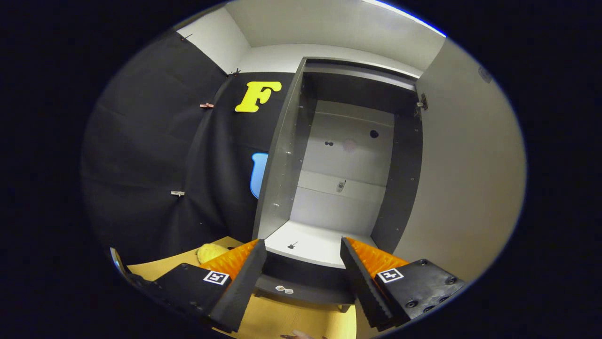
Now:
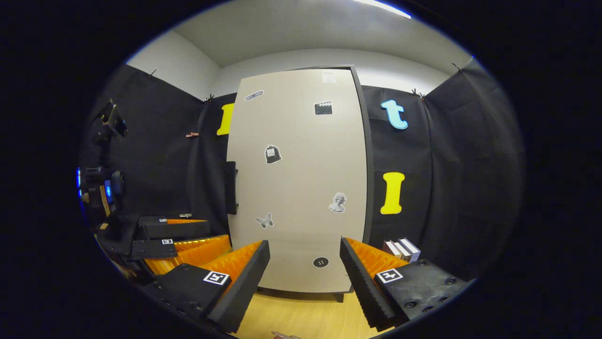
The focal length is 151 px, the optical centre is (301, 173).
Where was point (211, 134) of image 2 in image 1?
[228, 109]
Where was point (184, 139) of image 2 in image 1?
[197, 108]
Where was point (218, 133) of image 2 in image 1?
[237, 109]
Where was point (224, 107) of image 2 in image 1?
[249, 84]
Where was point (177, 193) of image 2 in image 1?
[174, 167]
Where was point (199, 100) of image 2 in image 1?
[223, 72]
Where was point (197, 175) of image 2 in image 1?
[201, 151]
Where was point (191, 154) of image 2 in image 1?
[200, 126]
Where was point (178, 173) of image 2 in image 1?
[180, 144]
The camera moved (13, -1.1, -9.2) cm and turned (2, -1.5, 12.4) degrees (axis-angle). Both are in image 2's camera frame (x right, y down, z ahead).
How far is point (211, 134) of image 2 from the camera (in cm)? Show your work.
Match in image 1: (228, 109)
Lens distortion: too large to triangulate
Depth ≈ 99.6 cm
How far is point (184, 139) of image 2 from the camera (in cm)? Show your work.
Match in image 1: (197, 108)
Lens distortion: too large to triangulate
Depth ≈ 90.4 cm
